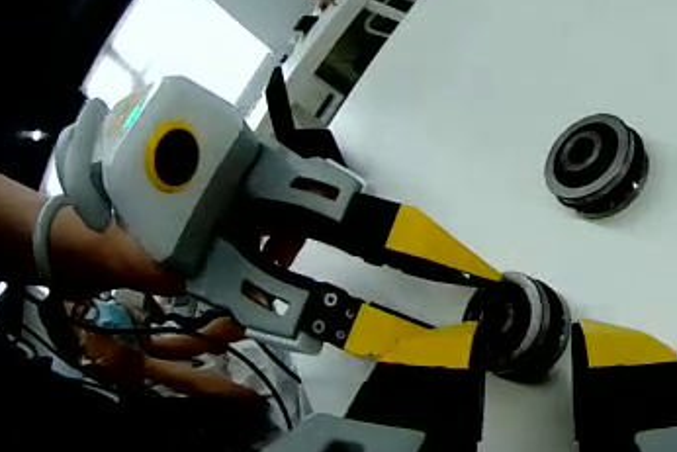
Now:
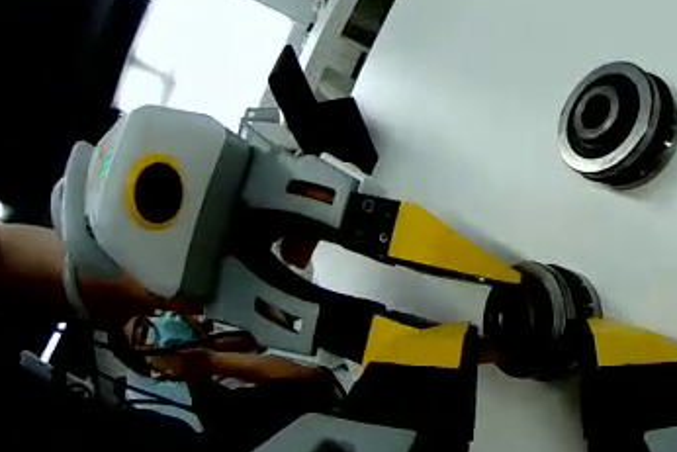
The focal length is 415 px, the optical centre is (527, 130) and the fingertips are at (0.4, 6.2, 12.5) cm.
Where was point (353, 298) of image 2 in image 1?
[341, 290]
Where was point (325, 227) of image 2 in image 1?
[326, 220]
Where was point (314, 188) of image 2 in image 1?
[318, 186]
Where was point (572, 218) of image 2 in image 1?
[547, 239]
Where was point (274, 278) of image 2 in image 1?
[264, 264]
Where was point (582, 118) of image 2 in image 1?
[569, 154]
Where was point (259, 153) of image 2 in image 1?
[267, 150]
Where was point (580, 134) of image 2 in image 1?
[565, 166]
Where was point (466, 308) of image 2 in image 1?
[447, 308]
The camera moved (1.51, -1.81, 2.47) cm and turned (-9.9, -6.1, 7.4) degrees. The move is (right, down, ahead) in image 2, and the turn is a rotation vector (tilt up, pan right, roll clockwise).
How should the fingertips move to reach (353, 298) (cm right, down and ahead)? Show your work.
Match in image 1: (341, 290)
Lens distortion: noticeable, but triangulation still works here
Without the rotation = (341, 290) rotated by (9.9, 6.1, -7.4) degrees = (415, 225)
Disparity in y = 225 − 298 = -73 px
Pixels from centre = 225 − 130 = 95 px
Depth = (focal length × move down − pixels from centre × move ahead) ÷ disparity = (415 × (-1.81) − 95 × 2.47) ÷ (-73) = (-751.15 − 234.65) ÷ (-73) = -985.8 ÷ (-73) = 13.5 cm
Right of the camera ≈ -6.5 cm
Down from the camera ≈ 6.2 cm
Offset = (right, down, depth) − fingertips = (-6.5, 6.2, 13.5) − (0.4, 6.2, 12.5) = (-6.9, 0.0, 1.0) cm
Between the fingers? no
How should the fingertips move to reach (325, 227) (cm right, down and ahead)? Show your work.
Match in image 1: (326, 220)
Lens distortion: noticeable, but triangulation still works here
Without the rotation = (326, 220) rotated by (9.9, 6.1, -7.4) degrees = (390, 165)
Disparity in x = 390 − 325 = 65 px
Pixels from centre = 390 − 527 = -137 px
Depth = (focal length × move right − pixels from centre × move ahead) ÷ disparity = (415 × 1.51 − (-137) × 2.47) ÷ 65 = (626.65 − (-338.39)) ÷ 65 = 965.04 ÷ 65 = 14.8 cm
Right of the camera ≈ -8.0 cm
Down from the camera ≈ 3.9 cm
Offset = (right, down, depth) − fingertips = (-8.0, 3.9, 14.8) − (0.4, 6.2, 12.5) = (-8.4, -2.3, 2.3) cm
Between the fingers? no
